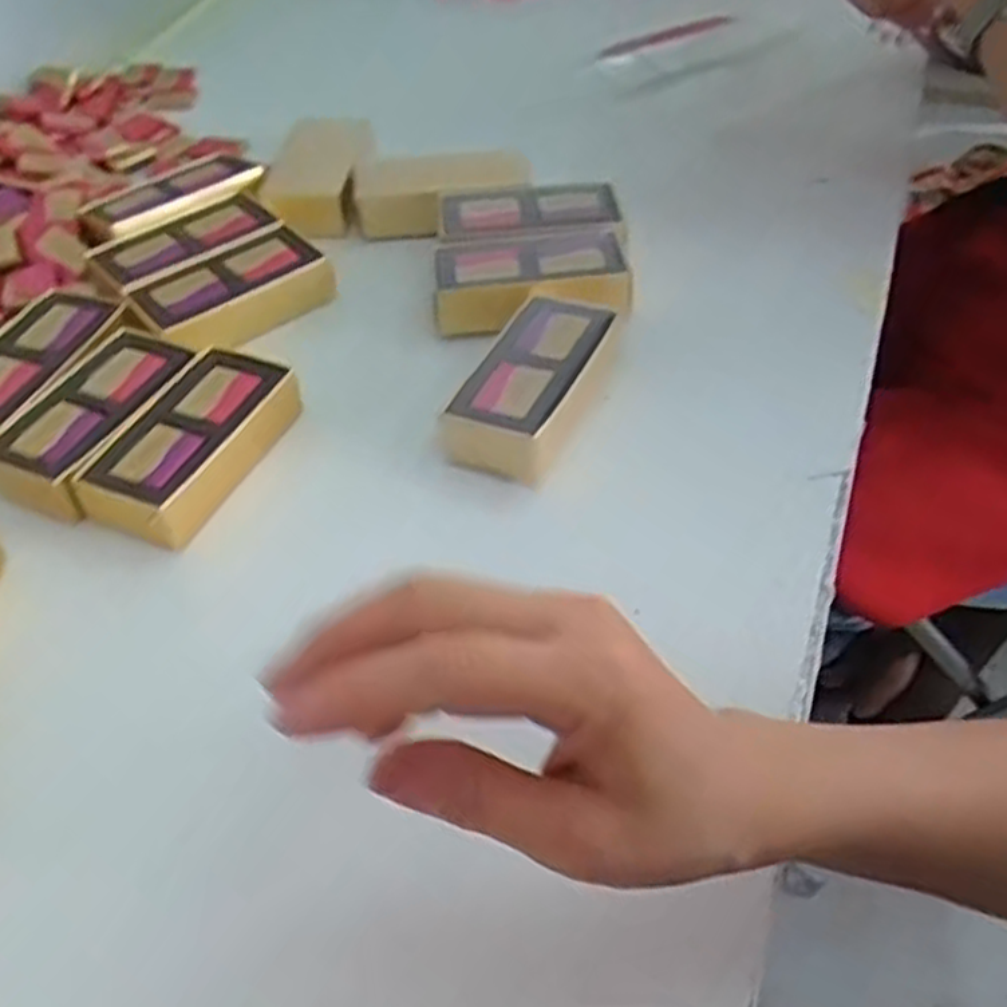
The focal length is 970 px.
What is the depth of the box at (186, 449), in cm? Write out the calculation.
Endpoints: (113, 528), (278, 363)
Physical size ≈ 12.2 cm
Size in pixels = √((278 − 113)² + (528 − 363)²) = 233 px
Distance = focal length × physical size ÷ size in pixels = 970 × 12.2 ÷ 233 = 50.8 cm
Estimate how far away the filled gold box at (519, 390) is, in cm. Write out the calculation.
Endpoints: (581, 303), (477, 469)
Physical size ≈ 10.7 cm
Size in pixels = √((581 − 477)² + (469 − 303)²) = 196 px
Distance = focal length × physical size ÷ size in pixels = 970 × 10.7 ÷ 196 = 53.0 cm
